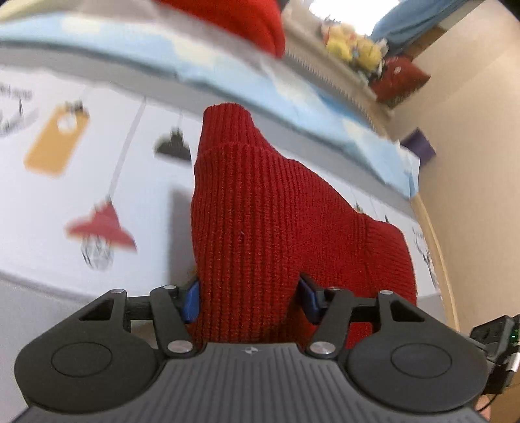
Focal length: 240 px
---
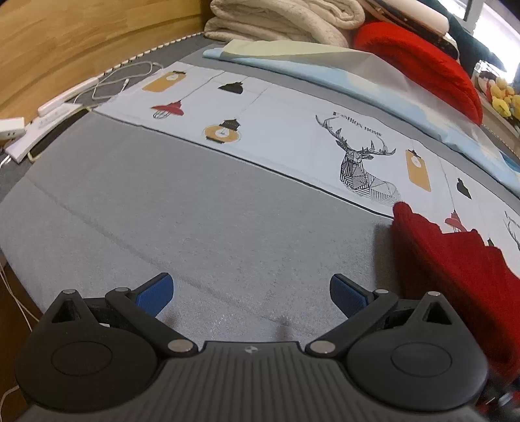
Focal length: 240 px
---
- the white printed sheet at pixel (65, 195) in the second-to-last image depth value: 22.2 cm.
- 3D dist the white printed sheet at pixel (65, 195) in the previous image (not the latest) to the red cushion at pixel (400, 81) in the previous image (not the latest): 159.3 cm.
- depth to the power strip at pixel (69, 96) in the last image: 43.2 cm.
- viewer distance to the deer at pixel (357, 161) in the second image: 41.0 cm.
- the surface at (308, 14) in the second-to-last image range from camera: 127.1 cm.
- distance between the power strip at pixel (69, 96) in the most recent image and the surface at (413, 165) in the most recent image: 84.9 cm.
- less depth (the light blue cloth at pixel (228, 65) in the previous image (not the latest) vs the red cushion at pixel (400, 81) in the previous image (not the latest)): The light blue cloth.
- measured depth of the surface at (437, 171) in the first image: 115.8 cm.
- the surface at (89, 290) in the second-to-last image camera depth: 19.8 cm.
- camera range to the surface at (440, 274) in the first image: 75.4 cm.
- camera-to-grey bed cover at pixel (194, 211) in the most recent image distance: 30.6 cm.
